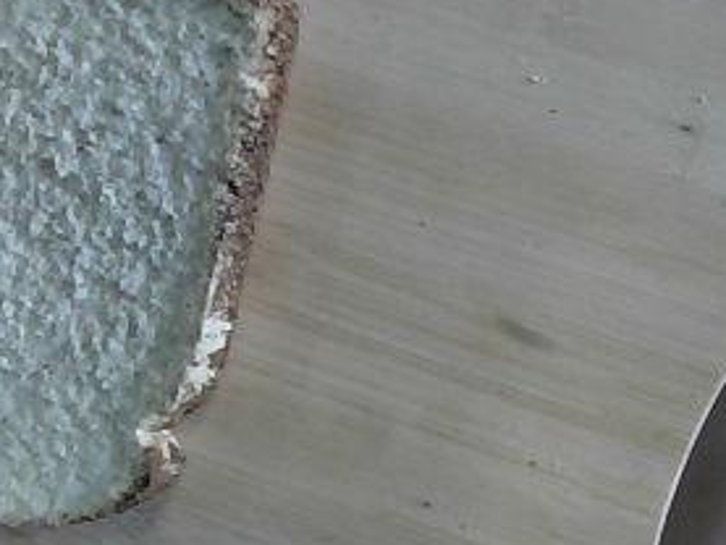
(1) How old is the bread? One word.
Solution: Unknown
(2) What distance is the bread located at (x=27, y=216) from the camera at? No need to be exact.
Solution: It's roughly 31 cm from the lens.
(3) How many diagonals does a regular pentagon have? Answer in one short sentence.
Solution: A regular pentagon has five diagonals.
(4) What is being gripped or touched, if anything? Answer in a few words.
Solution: Nothing that can be seen
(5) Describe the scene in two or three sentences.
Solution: A slice of bread with a brown crust lies at the left on a pale surface with a faint wood-like grain. A few small specks are scattered over the surface. At the lower right corner, part of a dark object with a light curved edge is visible.
